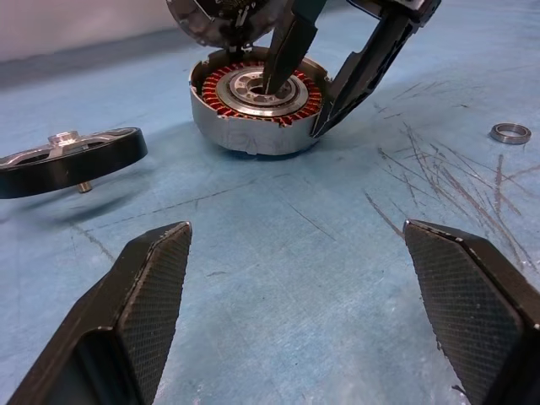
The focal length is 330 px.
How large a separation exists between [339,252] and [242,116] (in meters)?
0.100

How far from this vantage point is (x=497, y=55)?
316mm

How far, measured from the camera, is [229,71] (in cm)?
22.4

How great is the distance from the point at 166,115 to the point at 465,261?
26.0 cm

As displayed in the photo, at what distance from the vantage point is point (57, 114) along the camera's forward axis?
30.8 centimetres

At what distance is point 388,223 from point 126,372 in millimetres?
126

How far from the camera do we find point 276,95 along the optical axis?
20.7 centimetres

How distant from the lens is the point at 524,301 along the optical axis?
6.2 cm

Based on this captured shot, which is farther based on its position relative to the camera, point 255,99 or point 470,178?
point 255,99

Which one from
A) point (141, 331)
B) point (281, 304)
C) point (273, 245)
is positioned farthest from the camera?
point (273, 245)

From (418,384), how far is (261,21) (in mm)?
219

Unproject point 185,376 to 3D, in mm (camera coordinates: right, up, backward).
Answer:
(-28, -55, -107)

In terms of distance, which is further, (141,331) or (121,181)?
(121,181)

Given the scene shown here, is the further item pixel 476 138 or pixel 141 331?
pixel 476 138

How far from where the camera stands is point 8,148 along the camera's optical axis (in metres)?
0.260

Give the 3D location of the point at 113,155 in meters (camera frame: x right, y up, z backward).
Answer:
(-0.082, 0.026, -0.172)

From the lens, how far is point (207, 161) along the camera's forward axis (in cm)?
21.3

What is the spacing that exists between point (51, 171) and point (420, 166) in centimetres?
19.0

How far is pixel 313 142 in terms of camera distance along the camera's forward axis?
0.689ft

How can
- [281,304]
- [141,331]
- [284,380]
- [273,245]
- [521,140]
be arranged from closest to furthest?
[141,331]
[284,380]
[281,304]
[273,245]
[521,140]

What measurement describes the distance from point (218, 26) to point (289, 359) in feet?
0.662

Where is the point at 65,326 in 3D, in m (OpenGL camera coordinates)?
(-0.038, -0.022, -0.060)

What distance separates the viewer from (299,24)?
7.29 inches
